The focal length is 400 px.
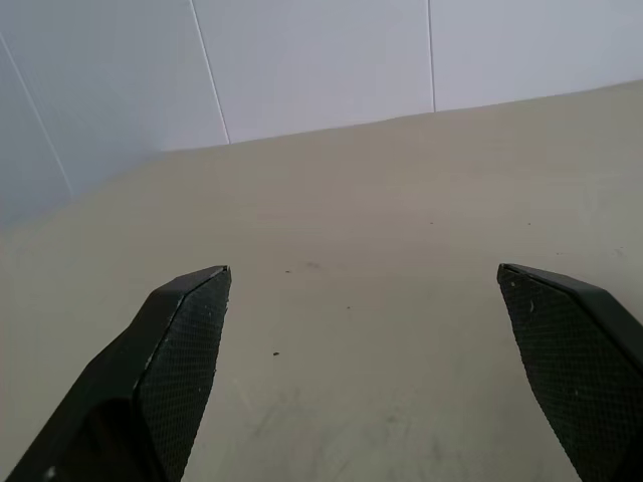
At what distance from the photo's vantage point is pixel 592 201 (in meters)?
0.277

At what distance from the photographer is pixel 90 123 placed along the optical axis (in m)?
0.806

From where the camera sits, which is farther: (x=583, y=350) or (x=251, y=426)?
(x=251, y=426)

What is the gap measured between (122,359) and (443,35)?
69.5cm

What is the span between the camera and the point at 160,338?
2.56 inches

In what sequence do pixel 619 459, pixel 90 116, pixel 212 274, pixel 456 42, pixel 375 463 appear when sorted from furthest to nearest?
pixel 90 116
pixel 456 42
pixel 375 463
pixel 212 274
pixel 619 459

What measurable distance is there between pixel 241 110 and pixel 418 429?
69.6 centimetres

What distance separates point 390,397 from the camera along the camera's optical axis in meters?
0.159

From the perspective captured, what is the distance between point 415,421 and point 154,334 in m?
0.115

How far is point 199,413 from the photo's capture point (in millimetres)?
80

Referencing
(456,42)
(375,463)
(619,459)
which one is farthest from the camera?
(456,42)

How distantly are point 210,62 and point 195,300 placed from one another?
73.4 cm

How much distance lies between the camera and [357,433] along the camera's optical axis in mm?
148

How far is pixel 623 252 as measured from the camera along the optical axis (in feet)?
0.708

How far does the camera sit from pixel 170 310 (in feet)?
0.234

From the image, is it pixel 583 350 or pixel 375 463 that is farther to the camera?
pixel 375 463

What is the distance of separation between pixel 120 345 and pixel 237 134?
0.739m

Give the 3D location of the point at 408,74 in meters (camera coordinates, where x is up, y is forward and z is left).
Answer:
(0.280, 0.655, -0.144)

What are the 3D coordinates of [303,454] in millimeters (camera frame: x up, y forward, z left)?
(-77, 144, 7)

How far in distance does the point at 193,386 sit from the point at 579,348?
0.072m

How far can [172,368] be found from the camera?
6.7 cm

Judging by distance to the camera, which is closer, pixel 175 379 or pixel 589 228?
pixel 175 379

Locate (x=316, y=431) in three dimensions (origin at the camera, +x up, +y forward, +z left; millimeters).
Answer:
(-73, 152, 2)
